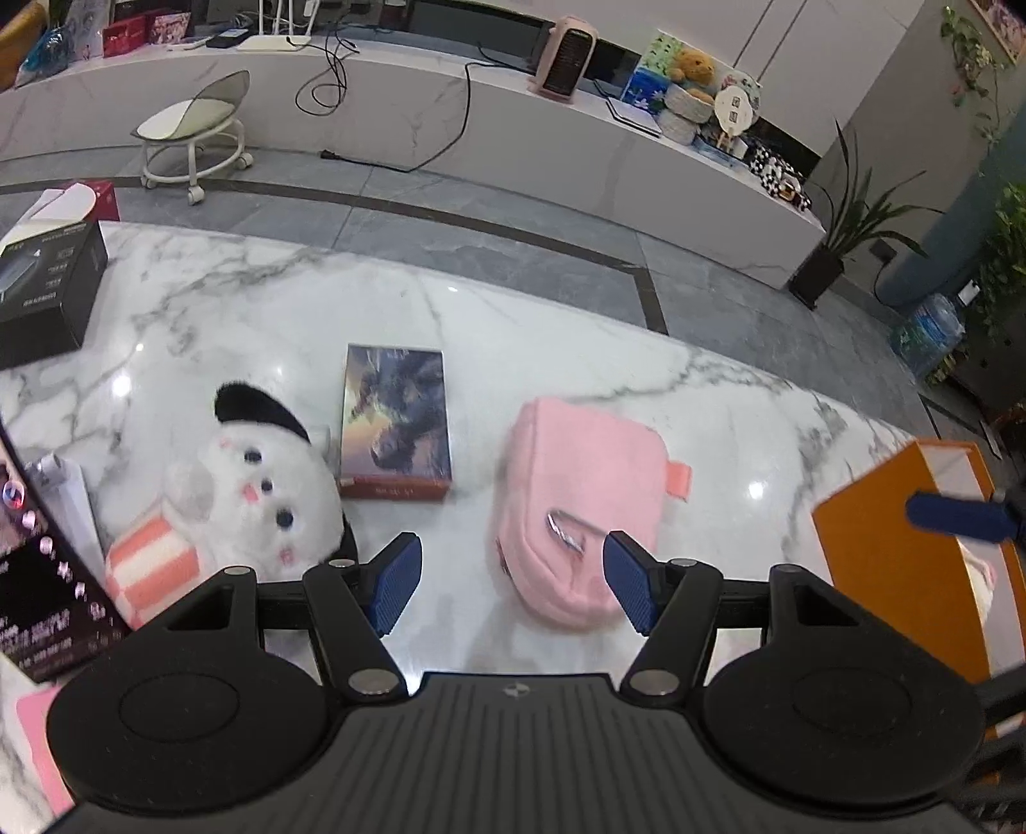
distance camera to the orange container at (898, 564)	10.2 in
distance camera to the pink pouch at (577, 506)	9.1 in
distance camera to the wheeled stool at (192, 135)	30.0 in
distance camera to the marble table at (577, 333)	14.5 in
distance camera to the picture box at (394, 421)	9.7 in
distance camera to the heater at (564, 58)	36.2 in
